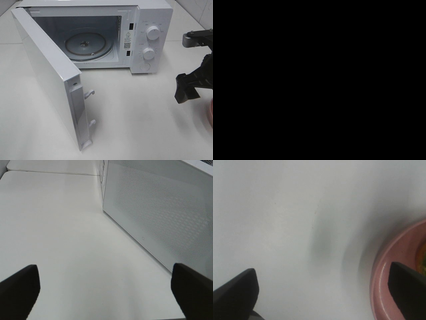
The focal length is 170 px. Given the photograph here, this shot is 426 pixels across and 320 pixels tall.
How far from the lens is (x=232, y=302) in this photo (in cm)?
8.6

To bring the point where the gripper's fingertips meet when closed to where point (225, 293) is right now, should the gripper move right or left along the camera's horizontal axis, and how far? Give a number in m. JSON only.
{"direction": "left", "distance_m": 0.044}

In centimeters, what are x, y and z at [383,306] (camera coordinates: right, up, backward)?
(9.1, -10.5, -24.2)

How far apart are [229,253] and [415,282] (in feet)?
0.765

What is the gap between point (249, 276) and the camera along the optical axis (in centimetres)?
10.4

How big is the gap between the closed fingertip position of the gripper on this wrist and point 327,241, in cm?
12.1

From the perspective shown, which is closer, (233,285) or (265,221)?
(233,285)

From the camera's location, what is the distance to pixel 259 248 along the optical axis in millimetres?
239

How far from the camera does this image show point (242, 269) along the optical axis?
101mm

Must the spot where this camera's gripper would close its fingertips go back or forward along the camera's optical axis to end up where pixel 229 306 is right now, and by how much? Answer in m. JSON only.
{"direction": "back", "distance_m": 0.037}

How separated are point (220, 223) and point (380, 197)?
229 mm

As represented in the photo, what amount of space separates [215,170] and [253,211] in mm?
76

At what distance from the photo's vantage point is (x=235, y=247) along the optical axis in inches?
9.41

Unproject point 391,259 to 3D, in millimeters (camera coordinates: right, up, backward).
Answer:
(102, -36, -239)

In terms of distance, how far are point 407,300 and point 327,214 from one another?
16.1cm

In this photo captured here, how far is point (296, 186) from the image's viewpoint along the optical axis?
23.3 cm

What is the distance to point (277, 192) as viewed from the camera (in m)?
0.234

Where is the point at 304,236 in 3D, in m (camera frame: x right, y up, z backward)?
(-0.023, -0.004, -0.239)

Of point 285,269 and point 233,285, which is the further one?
point 285,269

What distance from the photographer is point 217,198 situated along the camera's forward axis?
0.766 ft

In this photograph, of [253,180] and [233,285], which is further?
[253,180]

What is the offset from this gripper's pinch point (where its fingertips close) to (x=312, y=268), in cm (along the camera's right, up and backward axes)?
(-1.1, -2.0, -12.2)

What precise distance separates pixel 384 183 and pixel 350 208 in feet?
0.191

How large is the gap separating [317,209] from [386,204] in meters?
0.098

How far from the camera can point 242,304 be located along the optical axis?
0.098 metres
